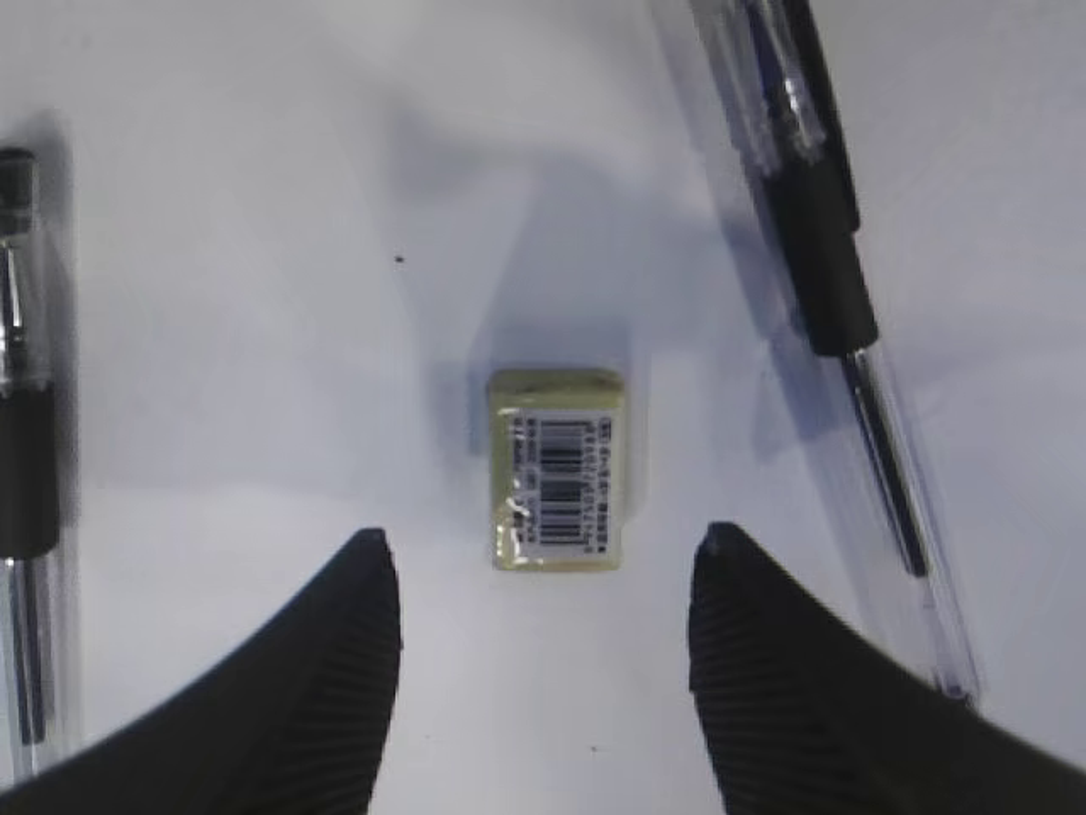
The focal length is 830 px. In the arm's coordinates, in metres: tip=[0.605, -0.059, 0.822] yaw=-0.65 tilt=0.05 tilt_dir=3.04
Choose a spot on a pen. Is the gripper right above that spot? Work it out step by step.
Pen: pixel (789, 136)
Going straight down, the gripper lands at: (540, 495)
Gap right in the picture: about 0.035 m
Gap up in the picture: about 0.054 m
Picture right, in the arm's axes = (cos(yaw), sin(yaw)) = (cos(-0.65), sin(-0.65)) = (0.796, -0.605)
Picture up, in the arm's axes = (-sin(yaw), cos(yaw)) = (0.605, 0.796)
Move = gap right * picture right + gap up * picture up = 0.035 * (0.796, -0.605) + 0.054 * (0.605, 0.796) = (0.061, 0.022) m
New position = tip + move = (0.605, -0.059) + (0.061, 0.022) = (0.666, -0.037) m
Length of the move = sqrt(0.061^2 + 0.022^2) = 0.065 m
Lined up (within 0.02 m)? 0.065 >= 0.02, so no
